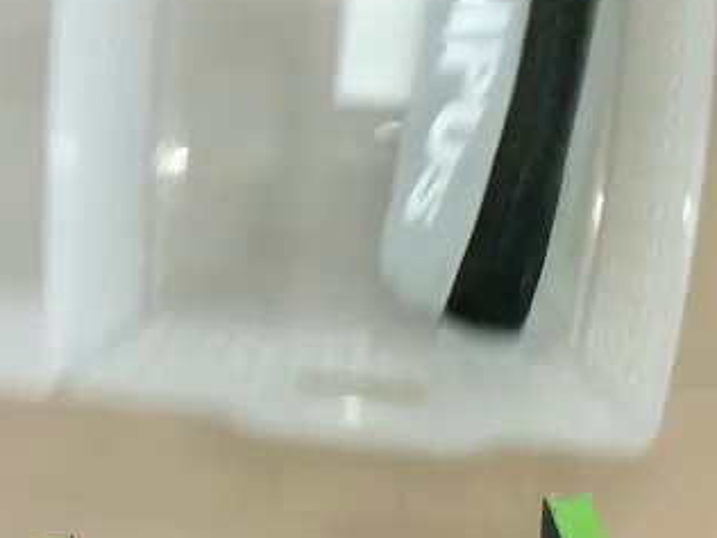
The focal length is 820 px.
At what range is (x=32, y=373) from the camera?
11.00 inches

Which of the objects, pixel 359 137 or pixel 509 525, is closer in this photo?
pixel 359 137

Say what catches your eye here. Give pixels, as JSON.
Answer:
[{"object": "pouch", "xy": [486, 89]}]

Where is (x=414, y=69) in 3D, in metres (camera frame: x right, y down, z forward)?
(0.024, -0.081, 0.328)

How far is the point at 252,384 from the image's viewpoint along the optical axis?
291 millimetres

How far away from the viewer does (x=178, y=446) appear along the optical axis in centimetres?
36.2

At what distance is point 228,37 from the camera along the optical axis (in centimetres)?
32.4

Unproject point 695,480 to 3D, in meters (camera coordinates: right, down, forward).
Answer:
(0.164, 0.098, 0.366)

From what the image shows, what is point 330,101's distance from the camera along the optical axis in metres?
0.330

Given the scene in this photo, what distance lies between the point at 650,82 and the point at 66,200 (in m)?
0.215

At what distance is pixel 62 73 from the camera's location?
0.255 m

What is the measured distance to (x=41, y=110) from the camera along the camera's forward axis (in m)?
0.329

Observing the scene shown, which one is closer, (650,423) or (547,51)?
(547,51)

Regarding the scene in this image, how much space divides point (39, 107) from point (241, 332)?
13.0cm

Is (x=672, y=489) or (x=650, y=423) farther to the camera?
(x=672, y=489)

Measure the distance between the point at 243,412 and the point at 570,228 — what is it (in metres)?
0.157

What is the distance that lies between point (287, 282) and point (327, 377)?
0.184 ft

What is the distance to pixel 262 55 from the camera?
0.326 m
